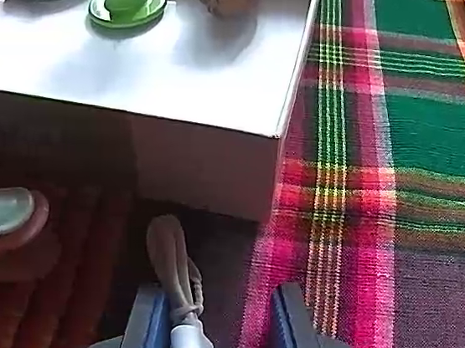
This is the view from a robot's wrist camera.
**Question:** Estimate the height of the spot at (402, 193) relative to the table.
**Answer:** 0.0 centimetres

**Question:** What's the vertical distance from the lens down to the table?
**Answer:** 12.3 centimetres

